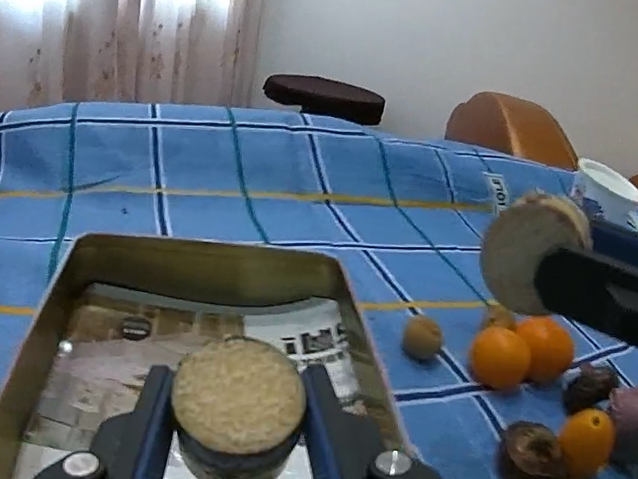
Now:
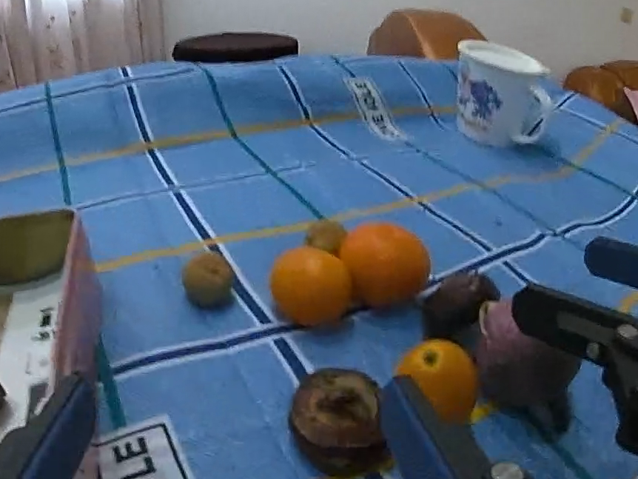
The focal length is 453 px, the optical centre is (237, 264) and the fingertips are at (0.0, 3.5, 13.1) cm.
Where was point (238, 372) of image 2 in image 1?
[454, 417]
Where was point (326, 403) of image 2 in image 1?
[533, 444]
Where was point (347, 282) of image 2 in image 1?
[529, 358]
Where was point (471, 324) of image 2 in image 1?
[601, 402]
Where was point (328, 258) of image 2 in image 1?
[514, 336]
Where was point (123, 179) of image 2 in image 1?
[309, 225]
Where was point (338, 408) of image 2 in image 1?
[541, 449]
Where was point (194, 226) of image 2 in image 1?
[391, 286]
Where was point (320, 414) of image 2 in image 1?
[529, 452]
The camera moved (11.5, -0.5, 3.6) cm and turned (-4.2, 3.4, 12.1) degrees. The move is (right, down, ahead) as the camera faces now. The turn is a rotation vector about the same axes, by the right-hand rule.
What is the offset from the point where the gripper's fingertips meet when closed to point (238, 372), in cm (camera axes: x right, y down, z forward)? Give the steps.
Same point in image 1: (454, 417)
Lens distortion: too large to triangulate
Depth ≈ 18.7 cm
Right of the camera = (x − centre x) × depth ÷ focal length = (238 − 237) × 18.7 ÷ 453 = 0.0 cm
Down from the camera = (y − centre y) × depth ÷ focal length = (372 − 264) × 18.7 ÷ 453 = 4.5 cm
From the fingertips = (right, down, depth) − fingertips = (0.0, 4.5, 18.7) − (0.0, 3.5, 13.1) = (0.0, 1.0, 5.6) cm
Between the fingers? no
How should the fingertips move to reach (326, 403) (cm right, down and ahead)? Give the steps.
Same point in image 1: (533, 444)
Lens distortion: too large to triangulate
Depth ≈ 14.8 cm
Right of the camera ≈ 3.0 cm
Down from the camera ≈ 4.7 cm
From the fingertips = (right, down, depth) − fingertips = (3.0, 4.7, 14.8) − (0.0, 3.5, 13.1) = (3.0, 1.2, 1.7) cm
Between the fingers? maybe
